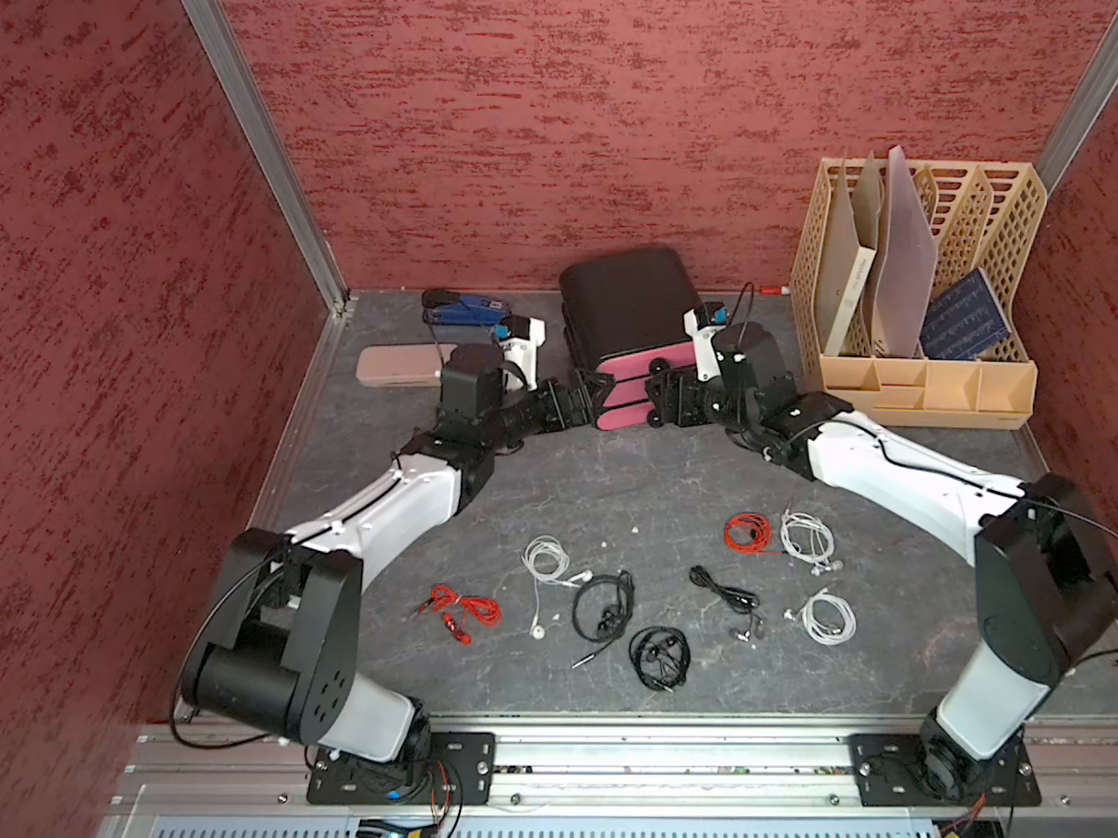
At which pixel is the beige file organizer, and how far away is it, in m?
(905, 281), 1.040 m
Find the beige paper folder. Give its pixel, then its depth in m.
(858, 197), 1.053 m
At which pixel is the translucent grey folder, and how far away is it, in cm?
(903, 281), 104.5 cm
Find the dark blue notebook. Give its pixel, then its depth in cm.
(964, 319), 103.9 cm
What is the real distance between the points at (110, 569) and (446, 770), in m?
0.428
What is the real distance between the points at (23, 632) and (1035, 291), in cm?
137.5
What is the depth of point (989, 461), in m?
1.024
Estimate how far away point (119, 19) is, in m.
0.747
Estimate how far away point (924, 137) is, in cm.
102.2
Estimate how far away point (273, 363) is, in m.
1.064
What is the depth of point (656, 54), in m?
0.913
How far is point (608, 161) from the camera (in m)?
1.049
